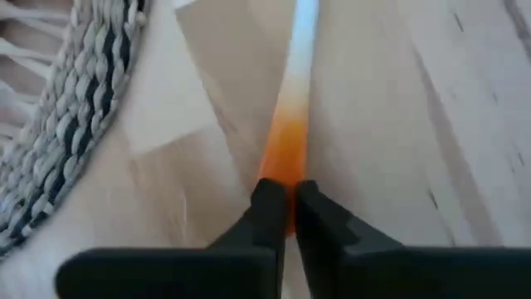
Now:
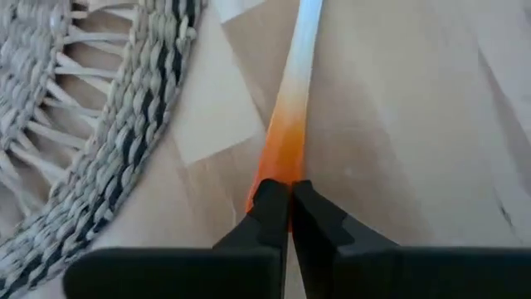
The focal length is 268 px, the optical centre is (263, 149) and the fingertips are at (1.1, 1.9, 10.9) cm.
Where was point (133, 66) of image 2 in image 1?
[75, 49]
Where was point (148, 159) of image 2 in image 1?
[93, 149]
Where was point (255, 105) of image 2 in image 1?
[208, 95]
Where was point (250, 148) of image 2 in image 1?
[203, 138]
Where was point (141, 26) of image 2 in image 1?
[84, 6]
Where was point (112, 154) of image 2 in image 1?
[52, 144]
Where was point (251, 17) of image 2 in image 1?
[206, 2]
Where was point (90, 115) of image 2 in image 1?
[25, 101]
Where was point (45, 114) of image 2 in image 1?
out of view
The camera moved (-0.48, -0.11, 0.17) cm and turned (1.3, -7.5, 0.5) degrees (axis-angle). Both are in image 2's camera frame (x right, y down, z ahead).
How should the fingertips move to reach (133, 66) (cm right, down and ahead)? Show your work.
In image 1: (75, 49)
Lens distortion: small
Corrected for the turn = (75, 49) rotated by (-1.3, 7.5, -0.5) degrees = (124, 65)
Parallax in x = 124 - 133 = -9 px, too small to triangulate
Depth by eye: about 10.8 cm
Right of the camera = (x - centre x) * depth / focal length = (133 - 263) * 10.8 / 268 = -5.2 cm
Down from the camera = (y - centre y) * depth / focal length = (66 - 149) * 10.8 / 268 = -3.3 cm
Offset = (right, down, depth) - fingertips = (-5.2, -3.3, 10.8) - (1.1, 1.9, 10.9) = (-6.3, -5.2, -0.1) cm
Between the fingers? no
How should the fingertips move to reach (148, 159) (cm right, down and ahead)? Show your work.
In image 1: (93, 149)
Lens distortion: small
Corrected for the turn = (93, 149) rotated by (-1.3, 7.5, -0.5) degrees = (139, 156)
Parallax in x = 139 - 148 = -9 px, too small to triangulate
Depth by eye: about 11.2 cm
Right of the camera = (x - centre x) * depth / focal length = (148 - 263) * 11.2 / 268 = -4.8 cm
Down from the camera = (y - centre y) * depth / focal length = (159 - 149) * 11.2 / 268 = 0.4 cm
Offset = (right, down, depth) - fingertips = (-4.8, 0.4, 11.2) - (1.1, 1.9, 10.9) = (-5.9, -1.5, 0.3) cm
Between the fingers? no
